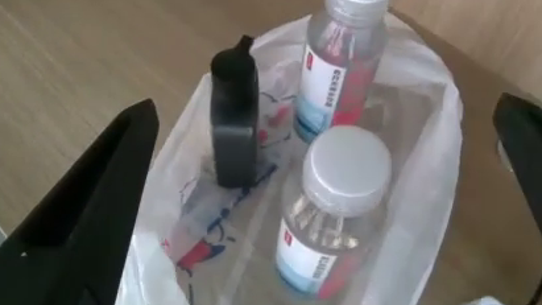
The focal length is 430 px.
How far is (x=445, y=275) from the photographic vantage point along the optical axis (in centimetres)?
36.6

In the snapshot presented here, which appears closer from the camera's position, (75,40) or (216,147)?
(216,147)

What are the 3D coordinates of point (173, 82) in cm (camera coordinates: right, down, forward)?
(-10.1, -7.3, 44.8)

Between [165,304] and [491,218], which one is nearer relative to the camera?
[165,304]

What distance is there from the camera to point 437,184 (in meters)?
0.309

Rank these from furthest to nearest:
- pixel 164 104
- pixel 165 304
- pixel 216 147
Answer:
pixel 164 104
pixel 216 147
pixel 165 304

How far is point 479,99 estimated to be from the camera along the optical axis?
1.514 feet

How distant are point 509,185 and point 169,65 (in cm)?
36.9

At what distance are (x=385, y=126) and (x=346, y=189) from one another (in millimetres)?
216

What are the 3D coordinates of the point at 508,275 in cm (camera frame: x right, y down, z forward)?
(20.8, 10.8, 37.1)

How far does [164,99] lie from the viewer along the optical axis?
0.436 m

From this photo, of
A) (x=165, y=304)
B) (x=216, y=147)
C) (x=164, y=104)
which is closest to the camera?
(x=165, y=304)

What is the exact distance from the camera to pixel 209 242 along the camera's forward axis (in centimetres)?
37.0

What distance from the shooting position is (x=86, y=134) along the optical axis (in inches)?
16.20

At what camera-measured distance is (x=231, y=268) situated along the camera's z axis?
36.0 centimetres

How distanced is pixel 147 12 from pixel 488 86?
400 mm

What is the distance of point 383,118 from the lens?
16.60 inches

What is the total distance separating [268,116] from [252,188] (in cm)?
7.6

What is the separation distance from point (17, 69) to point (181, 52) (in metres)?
0.164

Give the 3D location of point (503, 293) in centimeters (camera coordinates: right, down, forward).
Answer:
(19.9, 12.1, 36.3)

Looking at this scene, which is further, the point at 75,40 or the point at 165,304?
the point at 75,40

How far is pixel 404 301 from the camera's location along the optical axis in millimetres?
283

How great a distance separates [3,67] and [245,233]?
11.89 inches
